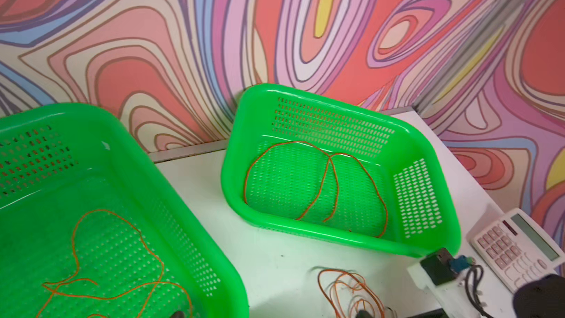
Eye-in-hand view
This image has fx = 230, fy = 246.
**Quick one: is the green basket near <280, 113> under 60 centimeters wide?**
Yes.

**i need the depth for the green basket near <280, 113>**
46.0 centimeters.

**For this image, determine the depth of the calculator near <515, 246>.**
47.7 centimeters.

